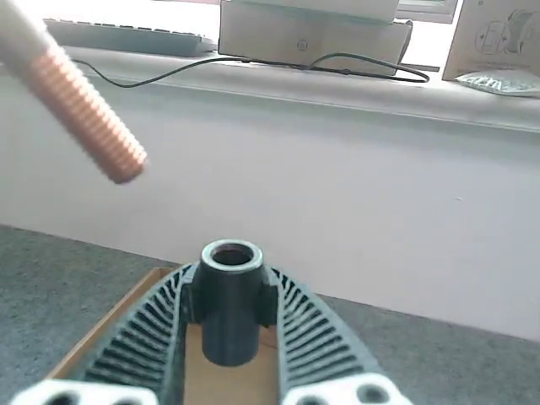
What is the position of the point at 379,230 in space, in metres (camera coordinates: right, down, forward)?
(0.125, 0.036, 0.421)

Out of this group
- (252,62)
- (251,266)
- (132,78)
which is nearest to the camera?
(251,266)

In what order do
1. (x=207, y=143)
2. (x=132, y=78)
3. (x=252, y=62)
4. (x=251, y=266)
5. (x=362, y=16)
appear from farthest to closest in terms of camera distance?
(x=207, y=143)
(x=132, y=78)
(x=252, y=62)
(x=362, y=16)
(x=251, y=266)

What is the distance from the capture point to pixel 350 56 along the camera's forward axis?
324 millimetres

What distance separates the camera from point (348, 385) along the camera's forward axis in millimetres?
75

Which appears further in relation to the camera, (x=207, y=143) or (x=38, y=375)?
(x=207, y=143)

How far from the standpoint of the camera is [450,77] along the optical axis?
0.336 m

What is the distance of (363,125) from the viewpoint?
0.380 meters

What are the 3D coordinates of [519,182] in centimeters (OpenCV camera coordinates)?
(24.1, -1.5, 36.5)

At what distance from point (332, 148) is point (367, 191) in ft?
0.195

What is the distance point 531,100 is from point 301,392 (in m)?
0.349

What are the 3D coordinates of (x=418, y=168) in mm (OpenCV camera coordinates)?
(152, -30, 383)

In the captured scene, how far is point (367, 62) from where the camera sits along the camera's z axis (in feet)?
1.068

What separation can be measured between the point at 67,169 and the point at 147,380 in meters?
0.480

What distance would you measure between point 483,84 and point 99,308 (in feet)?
1.415

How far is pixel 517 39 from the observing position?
1.058ft

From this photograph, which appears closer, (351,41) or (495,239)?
(351,41)

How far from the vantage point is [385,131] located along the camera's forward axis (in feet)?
1.237

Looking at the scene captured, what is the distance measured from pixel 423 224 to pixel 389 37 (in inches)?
7.67

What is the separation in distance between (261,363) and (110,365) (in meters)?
0.318

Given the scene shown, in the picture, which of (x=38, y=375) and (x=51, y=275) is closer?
(x=38, y=375)

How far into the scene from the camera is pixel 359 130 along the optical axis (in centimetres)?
38.3

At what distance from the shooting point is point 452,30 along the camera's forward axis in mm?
327
